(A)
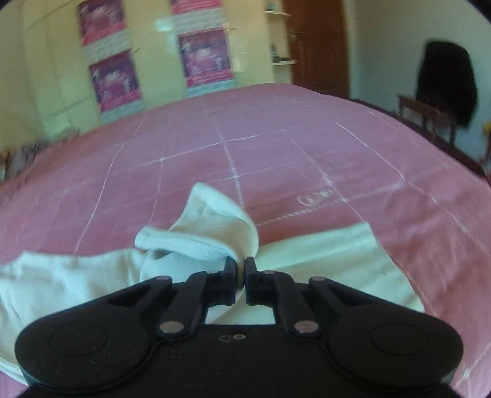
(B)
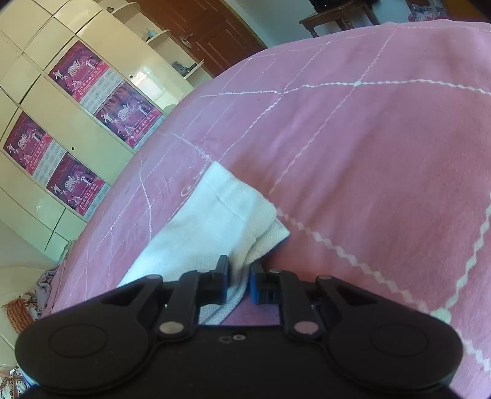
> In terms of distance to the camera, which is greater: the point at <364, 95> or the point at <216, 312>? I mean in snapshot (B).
The point at <364, 95>
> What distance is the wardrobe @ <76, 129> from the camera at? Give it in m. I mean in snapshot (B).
1.44 m
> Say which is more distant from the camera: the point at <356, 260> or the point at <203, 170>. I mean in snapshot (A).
The point at <203, 170>
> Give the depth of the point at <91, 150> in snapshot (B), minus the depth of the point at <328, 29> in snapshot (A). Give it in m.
-0.28 m
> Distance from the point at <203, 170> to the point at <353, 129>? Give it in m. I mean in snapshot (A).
0.37 m
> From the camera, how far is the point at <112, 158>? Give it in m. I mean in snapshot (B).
1.68 m
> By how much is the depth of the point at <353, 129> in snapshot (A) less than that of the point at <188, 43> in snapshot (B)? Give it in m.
1.44 m
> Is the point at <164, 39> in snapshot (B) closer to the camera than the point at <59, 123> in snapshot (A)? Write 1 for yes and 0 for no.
0
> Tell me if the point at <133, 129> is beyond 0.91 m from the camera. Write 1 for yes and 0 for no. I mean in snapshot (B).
1
